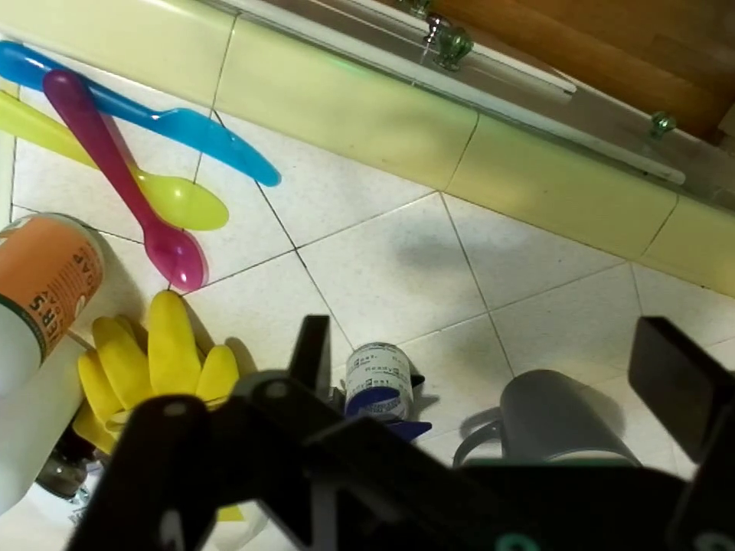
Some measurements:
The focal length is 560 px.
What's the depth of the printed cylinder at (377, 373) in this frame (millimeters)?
About 408 millimeters
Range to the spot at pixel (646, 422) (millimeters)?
About 495 millimeters
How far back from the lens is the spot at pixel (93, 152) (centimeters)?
About 34.2 centimeters
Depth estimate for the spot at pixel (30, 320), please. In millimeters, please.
About 304 millimeters
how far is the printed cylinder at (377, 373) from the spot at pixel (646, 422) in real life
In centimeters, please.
About 26.2 centimeters
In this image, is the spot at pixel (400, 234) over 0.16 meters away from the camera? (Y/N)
Y
